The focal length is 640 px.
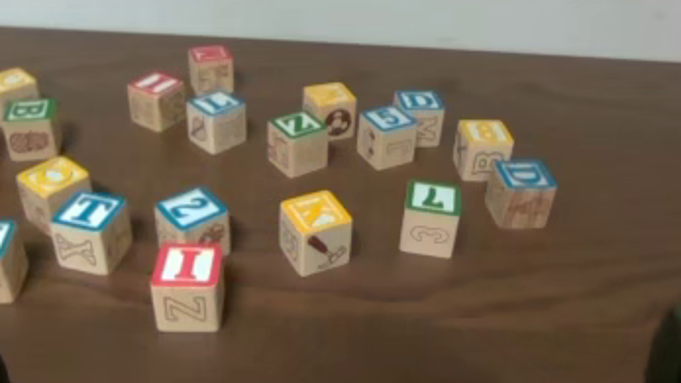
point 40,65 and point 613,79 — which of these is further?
point 613,79

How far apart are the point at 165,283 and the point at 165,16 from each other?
0.377m

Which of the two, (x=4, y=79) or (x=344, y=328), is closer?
(x=344, y=328)

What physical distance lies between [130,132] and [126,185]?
6.5 cm

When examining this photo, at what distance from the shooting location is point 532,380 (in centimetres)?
29.4

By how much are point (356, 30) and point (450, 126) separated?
6.76 inches

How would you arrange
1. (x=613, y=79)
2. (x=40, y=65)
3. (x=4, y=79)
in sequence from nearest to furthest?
(x=4, y=79) < (x=40, y=65) < (x=613, y=79)

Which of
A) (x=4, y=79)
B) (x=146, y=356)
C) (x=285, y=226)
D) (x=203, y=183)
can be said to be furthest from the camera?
(x=4, y=79)

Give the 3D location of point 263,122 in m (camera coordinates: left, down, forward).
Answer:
(0.057, -0.051, 0.474)

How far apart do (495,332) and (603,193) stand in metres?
0.157

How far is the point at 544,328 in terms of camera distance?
32.0 cm

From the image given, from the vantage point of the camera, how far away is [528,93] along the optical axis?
0.537 meters

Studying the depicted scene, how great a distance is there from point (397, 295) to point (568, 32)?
0.383m

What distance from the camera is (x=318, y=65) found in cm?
55.7

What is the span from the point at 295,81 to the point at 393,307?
263 mm

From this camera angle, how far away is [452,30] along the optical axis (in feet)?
1.966

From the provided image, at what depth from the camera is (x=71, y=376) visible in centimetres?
28.2

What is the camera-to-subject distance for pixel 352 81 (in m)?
0.538

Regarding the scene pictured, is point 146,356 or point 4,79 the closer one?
point 146,356

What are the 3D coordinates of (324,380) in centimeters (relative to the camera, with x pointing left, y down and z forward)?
(0.7, 8.4, 28.9)

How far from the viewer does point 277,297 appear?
328 mm

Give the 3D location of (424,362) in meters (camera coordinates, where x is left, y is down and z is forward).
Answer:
(-0.039, 0.079, 0.299)

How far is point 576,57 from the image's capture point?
60.0 cm
